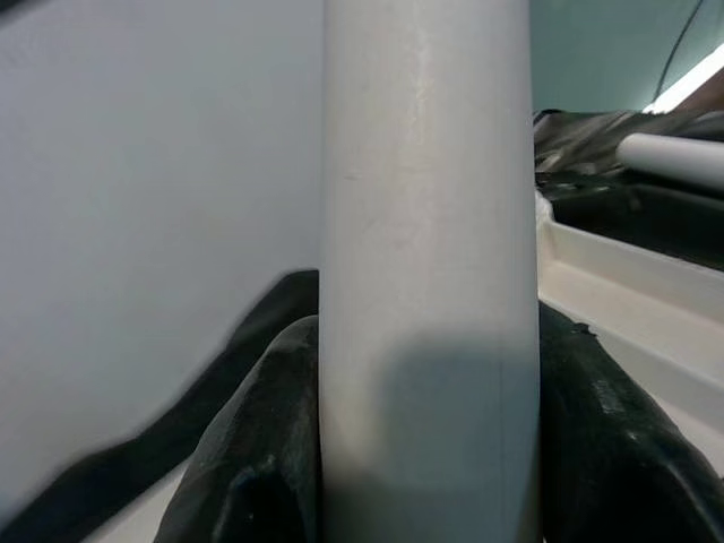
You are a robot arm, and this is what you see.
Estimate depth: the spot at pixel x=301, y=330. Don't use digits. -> Eighty-one millimetres
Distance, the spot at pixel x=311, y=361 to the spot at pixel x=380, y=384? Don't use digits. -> Fifteen millimetres
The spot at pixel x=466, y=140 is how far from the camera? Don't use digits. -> Sixty-five millimetres
